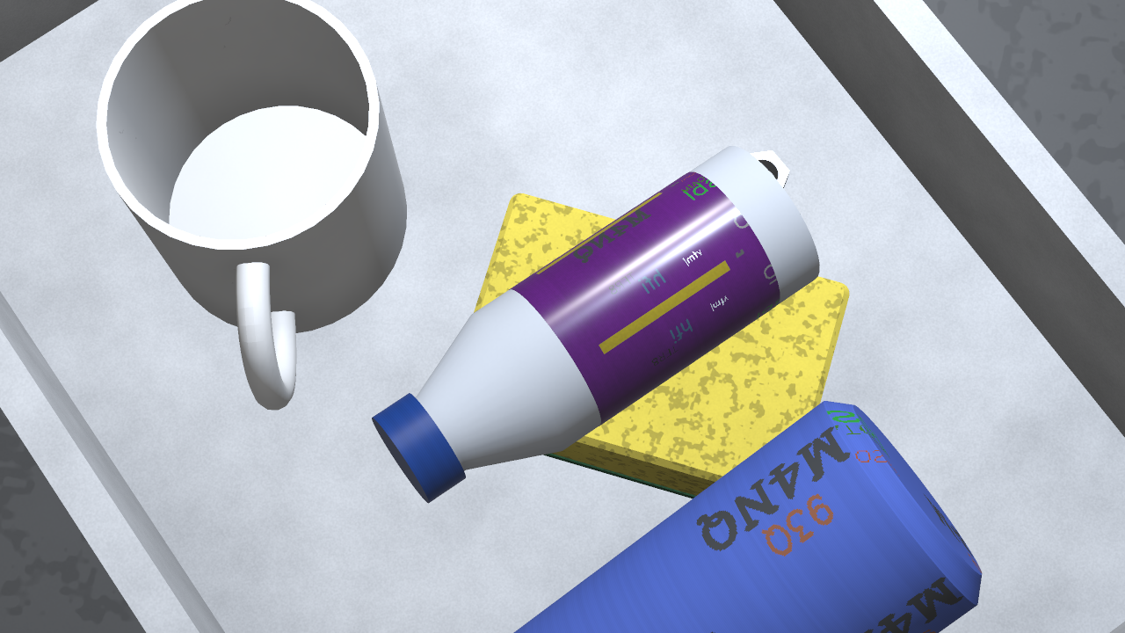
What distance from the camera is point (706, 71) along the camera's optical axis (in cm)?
68.2

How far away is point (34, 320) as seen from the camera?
660 millimetres

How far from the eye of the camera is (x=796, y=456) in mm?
548

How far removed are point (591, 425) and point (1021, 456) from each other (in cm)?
15.8

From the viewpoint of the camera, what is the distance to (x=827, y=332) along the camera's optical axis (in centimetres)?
61.4

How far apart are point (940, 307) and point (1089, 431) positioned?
0.206 feet

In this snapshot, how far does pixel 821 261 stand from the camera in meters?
0.663

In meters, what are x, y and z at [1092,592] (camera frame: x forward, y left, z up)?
(0.632, -0.170, -0.089)

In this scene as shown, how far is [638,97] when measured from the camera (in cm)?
67.9

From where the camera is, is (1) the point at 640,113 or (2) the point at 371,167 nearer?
(2) the point at 371,167

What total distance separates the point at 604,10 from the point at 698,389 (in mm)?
154

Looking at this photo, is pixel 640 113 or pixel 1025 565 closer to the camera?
pixel 1025 565

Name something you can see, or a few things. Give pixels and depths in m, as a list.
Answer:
- mug (257, 164): 0.670 m

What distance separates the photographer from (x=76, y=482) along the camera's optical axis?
57.2cm

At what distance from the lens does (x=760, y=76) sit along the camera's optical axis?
26.81 inches

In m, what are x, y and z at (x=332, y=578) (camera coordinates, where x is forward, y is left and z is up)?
(0.636, 0.074, -0.085)

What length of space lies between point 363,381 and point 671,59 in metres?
0.154

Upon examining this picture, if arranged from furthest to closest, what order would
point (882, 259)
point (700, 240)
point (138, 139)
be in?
1. point (882, 259)
2. point (138, 139)
3. point (700, 240)
